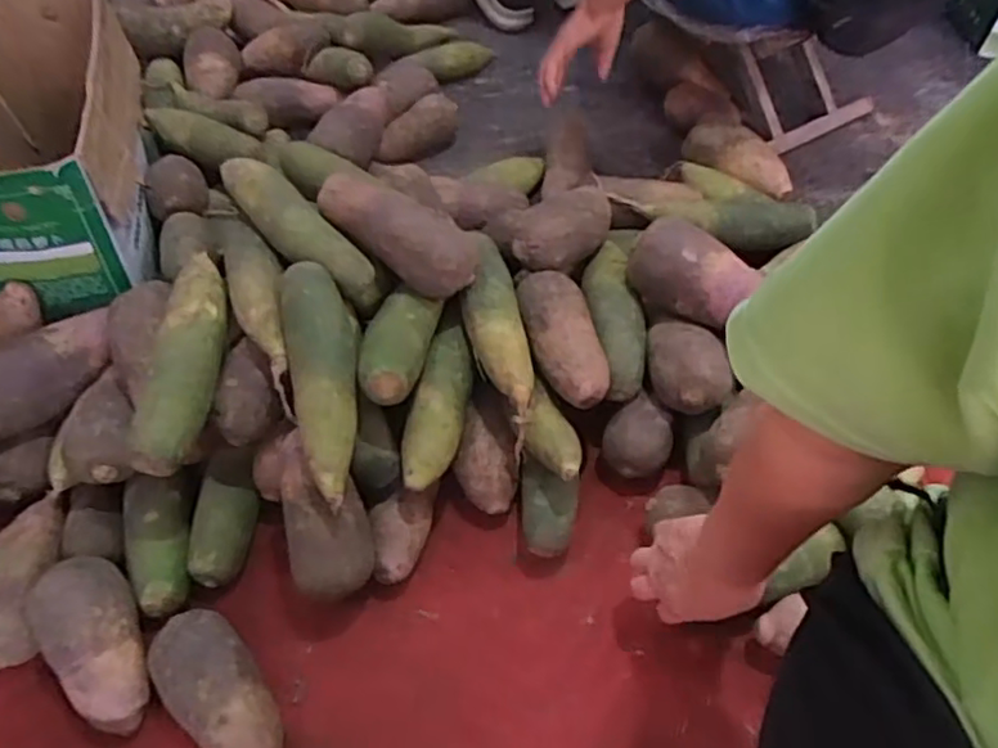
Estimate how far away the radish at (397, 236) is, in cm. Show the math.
Opposite edges: (335, 173), (469, 285)
Real size ≈ 16.6 cm
Apparent size = sqrt((469 - 335)^2 + (285 - 173)^2) = 175 px
Focal length ≈ 760 px
Depth = focal length * real size / apparent size = 760 * 16.6 / 175 = 72.1 cm
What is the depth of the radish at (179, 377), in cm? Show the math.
Opposite edges: (208, 253), (143, 473)
Real size ≈ 20.3 cm
Apparent size = sqrt((208 - 143)^2 + (473 - 253)^2) = 229 px
Depth = focal length * real size / apparent size = 760 * 20.3 / 229 = 67.4 cm
